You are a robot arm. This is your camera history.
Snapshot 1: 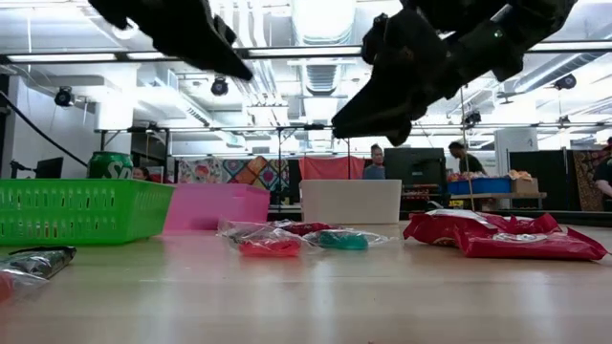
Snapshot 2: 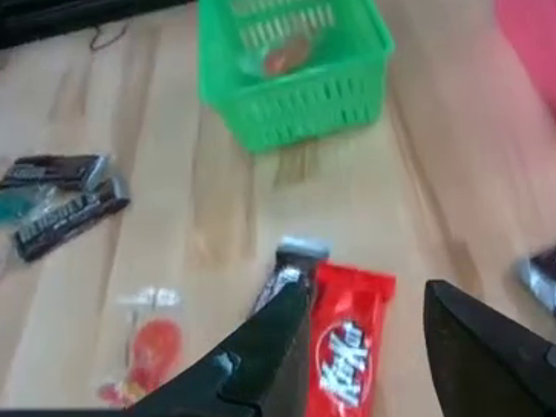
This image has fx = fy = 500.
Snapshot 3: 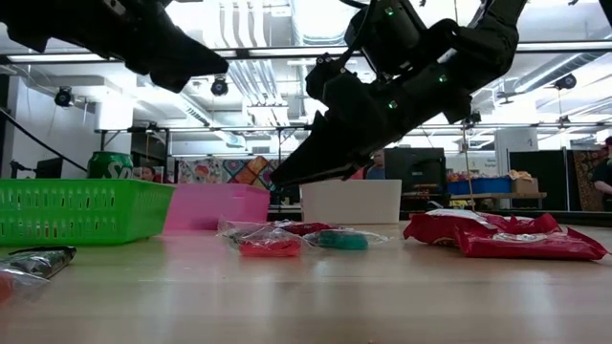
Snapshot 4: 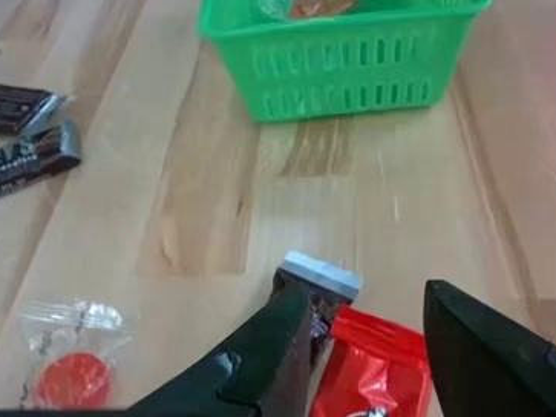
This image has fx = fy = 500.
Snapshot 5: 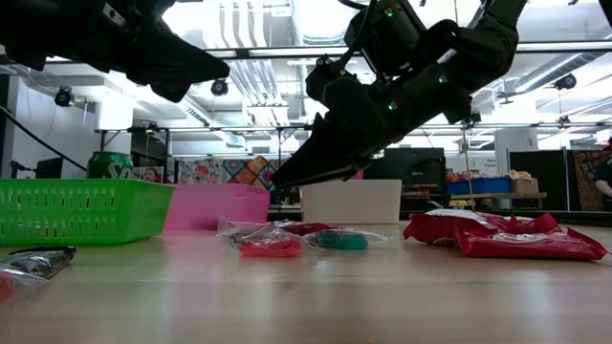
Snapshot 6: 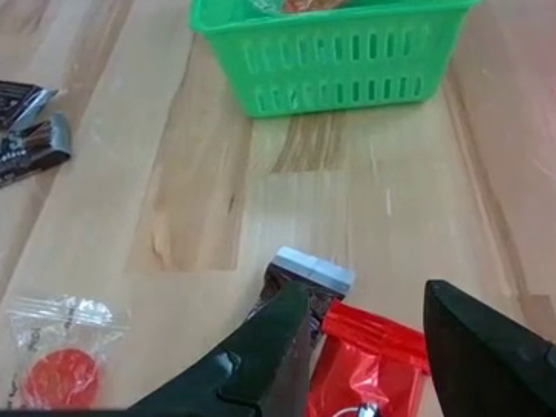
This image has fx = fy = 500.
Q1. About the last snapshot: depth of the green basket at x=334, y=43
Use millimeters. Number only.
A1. 197

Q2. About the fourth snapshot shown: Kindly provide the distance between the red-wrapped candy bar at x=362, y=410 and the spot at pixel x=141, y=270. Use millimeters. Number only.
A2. 101

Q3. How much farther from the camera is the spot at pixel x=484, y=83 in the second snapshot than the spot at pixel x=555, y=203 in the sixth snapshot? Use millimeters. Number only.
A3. 132

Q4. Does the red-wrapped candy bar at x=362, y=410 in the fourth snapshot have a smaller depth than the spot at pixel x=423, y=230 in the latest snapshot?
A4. Yes

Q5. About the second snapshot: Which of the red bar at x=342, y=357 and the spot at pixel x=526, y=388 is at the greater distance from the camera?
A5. red bar at x=342, y=357

